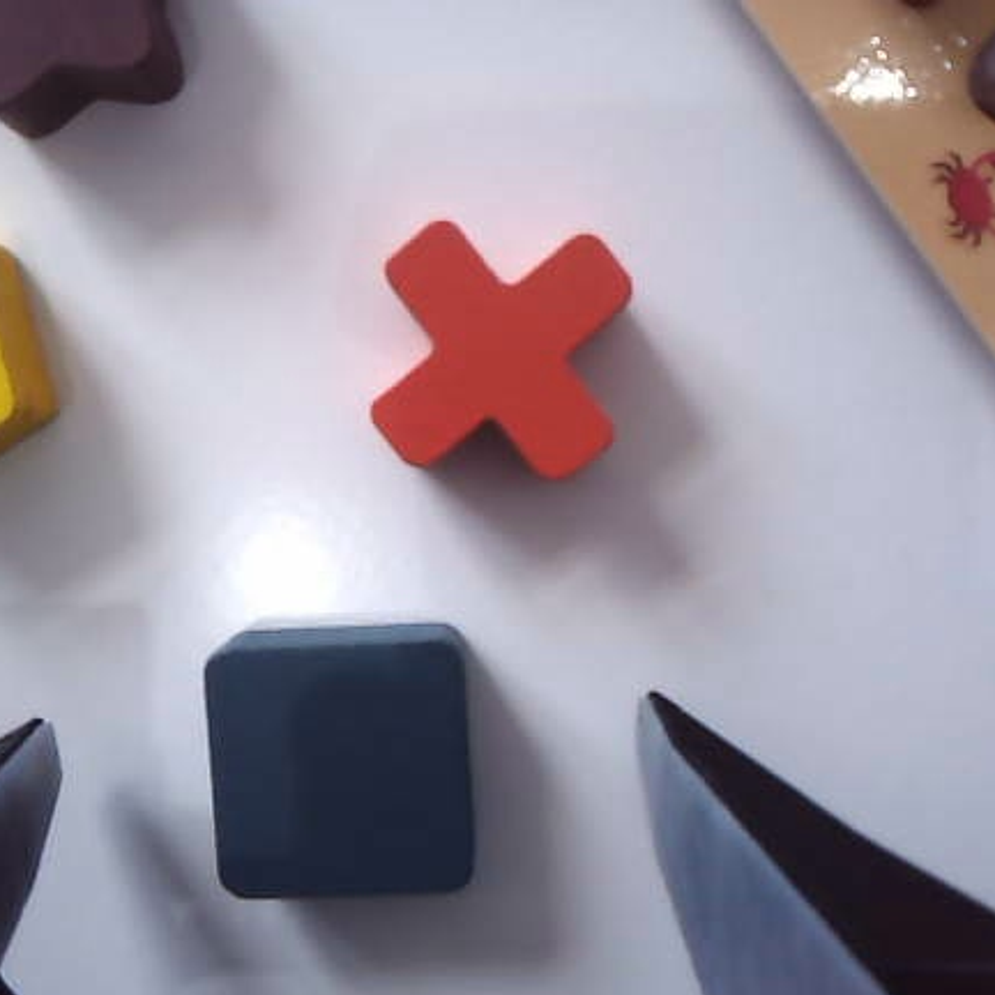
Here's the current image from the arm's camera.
1. 2 in of clearance, enough for the cube? Write 1 for yes and 0 for no.
1
2. What's the camera's distance to the white worktop (inches)?
5.4 in
